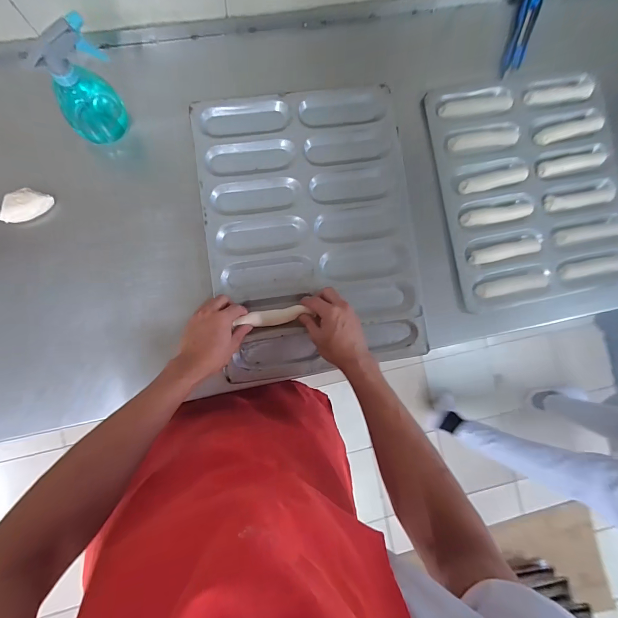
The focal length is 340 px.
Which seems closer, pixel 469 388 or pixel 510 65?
pixel 510 65

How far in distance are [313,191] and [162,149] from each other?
0.29 m

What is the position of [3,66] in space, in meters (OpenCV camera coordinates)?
(-0.494, -0.392, 0.496)

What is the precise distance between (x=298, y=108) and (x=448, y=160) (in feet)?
0.92

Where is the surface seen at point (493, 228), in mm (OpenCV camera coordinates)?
(330, -148, 617)

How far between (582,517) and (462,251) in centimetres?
151.3

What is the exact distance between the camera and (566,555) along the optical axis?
5.129 feet

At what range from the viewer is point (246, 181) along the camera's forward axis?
54.9 cm

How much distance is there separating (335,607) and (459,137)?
66.9 centimetres

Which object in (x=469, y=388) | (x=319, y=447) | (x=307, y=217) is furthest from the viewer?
(x=469, y=388)

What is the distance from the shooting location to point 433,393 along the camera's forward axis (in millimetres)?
1456

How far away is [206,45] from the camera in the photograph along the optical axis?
22.12 inches

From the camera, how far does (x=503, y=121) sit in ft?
1.99

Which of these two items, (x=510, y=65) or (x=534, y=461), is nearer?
(x=510, y=65)

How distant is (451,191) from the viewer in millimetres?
601

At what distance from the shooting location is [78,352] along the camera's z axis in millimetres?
532

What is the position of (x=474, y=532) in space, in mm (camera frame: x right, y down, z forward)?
(164, 223, 361)

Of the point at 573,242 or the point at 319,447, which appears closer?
the point at 319,447

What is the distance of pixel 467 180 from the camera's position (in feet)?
1.98

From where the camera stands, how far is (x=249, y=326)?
0.54 meters

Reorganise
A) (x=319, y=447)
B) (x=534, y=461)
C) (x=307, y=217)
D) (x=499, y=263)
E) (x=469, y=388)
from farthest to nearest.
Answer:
(x=469, y=388)
(x=534, y=461)
(x=499, y=263)
(x=307, y=217)
(x=319, y=447)

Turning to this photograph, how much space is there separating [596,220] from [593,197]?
0.04 meters

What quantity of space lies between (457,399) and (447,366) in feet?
0.55
